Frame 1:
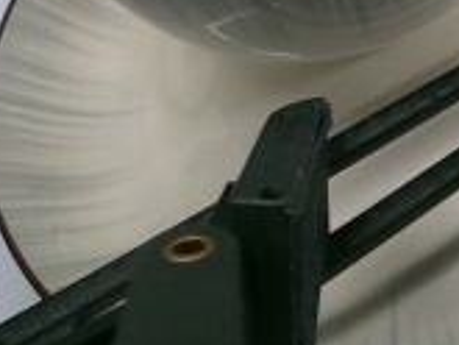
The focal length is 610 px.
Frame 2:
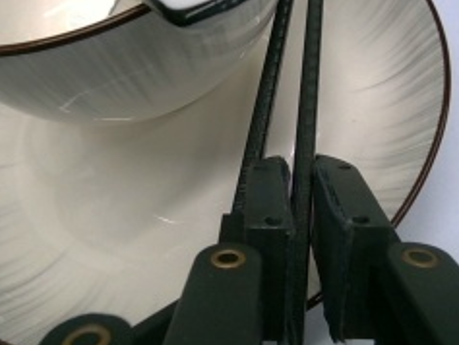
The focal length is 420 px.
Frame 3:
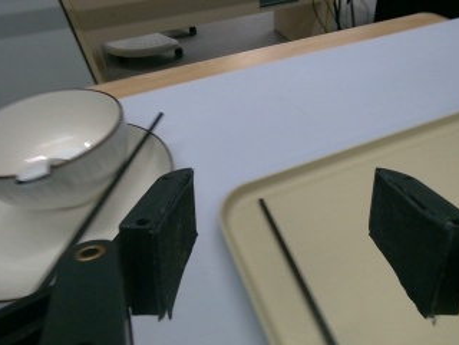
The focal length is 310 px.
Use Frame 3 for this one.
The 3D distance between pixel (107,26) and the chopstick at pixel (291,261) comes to 131.1cm.
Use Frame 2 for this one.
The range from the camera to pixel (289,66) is 15.8cm.
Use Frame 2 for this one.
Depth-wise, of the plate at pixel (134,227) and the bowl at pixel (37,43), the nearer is the bowl.
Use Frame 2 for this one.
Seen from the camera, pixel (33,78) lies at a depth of 10.0cm.
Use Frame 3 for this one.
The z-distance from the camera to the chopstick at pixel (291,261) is 22.2cm.
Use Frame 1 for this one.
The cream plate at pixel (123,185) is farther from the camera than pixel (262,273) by 8.4cm.
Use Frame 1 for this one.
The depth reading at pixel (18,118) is 15.9cm.
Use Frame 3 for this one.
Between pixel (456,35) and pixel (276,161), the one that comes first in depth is pixel (276,161).
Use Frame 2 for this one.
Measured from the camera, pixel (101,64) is 9.8cm away.
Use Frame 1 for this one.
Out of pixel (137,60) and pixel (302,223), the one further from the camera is pixel (137,60).
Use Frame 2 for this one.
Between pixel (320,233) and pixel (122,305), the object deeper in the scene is pixel (122,305).
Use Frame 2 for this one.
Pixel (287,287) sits 7.6cm from the camera.
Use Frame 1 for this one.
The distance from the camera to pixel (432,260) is 12.3cm.
